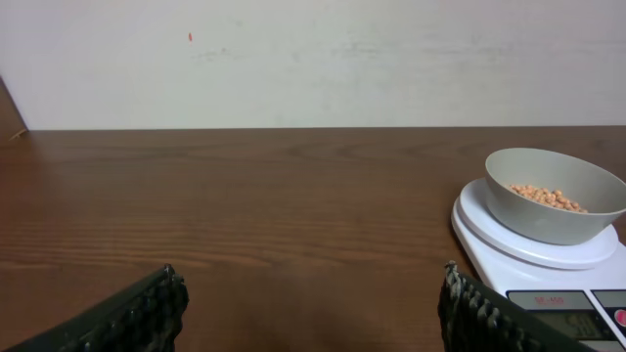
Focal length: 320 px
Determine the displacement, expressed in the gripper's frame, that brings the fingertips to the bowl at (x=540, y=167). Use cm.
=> 24.8 centimeters right / 7.2 centimeters down / 24.6 centimeters forward.
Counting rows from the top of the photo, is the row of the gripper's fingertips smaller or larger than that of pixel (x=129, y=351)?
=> Smaller.
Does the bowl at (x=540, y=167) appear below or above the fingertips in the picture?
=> Above.
